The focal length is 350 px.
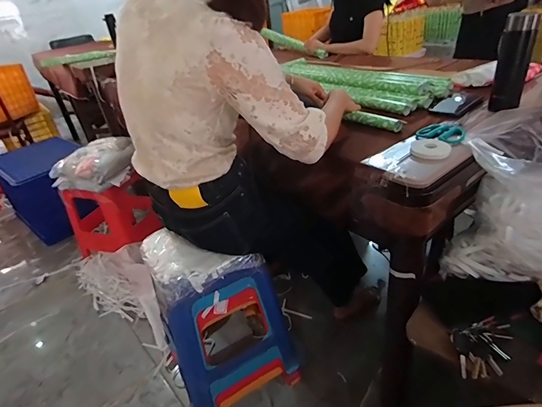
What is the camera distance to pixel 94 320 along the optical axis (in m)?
1.412

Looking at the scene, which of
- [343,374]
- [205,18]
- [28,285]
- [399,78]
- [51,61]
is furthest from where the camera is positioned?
[51,61]

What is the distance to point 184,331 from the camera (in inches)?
33.26

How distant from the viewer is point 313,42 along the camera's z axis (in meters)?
1.690

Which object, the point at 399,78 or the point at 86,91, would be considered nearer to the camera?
the point at 399,78

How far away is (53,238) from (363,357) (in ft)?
5.609

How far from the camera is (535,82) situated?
3.305ft

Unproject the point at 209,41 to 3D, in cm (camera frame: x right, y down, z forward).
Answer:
(-10.4, -27.4, 59.0)

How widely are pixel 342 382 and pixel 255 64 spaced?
976 millimetres

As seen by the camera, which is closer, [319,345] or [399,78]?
[399,78]

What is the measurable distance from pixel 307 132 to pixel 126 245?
120.3cm

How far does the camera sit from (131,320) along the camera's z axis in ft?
4.573

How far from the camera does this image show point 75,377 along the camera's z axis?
1.225 metres

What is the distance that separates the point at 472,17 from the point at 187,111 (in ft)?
7.531

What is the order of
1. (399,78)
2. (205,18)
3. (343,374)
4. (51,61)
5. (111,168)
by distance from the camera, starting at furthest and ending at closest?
(51,61)
(111,168)
(343,374)
(399,78)
(205,18)

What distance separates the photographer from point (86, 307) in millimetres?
1461

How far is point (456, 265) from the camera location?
2.326 feet

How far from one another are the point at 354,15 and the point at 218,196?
1.342 metres

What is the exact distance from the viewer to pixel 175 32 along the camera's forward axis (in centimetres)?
59.2

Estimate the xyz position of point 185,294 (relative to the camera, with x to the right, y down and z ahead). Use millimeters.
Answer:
(-198, 210, 800)

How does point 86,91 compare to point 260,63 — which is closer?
point 260,63

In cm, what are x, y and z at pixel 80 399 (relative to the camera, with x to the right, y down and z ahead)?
(-63.1, 65.0, 115.1)

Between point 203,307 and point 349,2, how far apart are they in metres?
1.530
